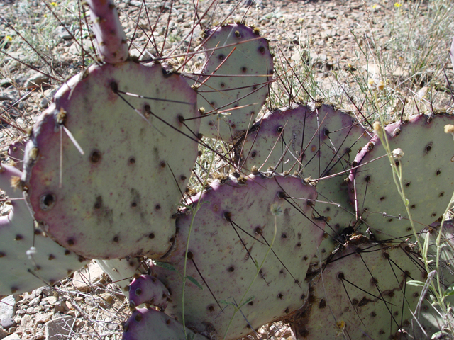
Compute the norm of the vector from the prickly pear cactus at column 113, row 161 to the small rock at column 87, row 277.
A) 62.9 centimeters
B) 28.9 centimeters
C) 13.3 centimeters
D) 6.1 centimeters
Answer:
B
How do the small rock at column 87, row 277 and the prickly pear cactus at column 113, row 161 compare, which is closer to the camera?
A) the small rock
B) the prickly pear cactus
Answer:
B
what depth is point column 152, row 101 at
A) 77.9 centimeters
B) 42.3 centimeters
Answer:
B
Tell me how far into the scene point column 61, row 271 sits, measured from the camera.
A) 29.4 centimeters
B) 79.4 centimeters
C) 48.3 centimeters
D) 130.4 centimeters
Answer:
C
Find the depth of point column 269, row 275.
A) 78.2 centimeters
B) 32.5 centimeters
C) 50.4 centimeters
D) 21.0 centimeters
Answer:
C
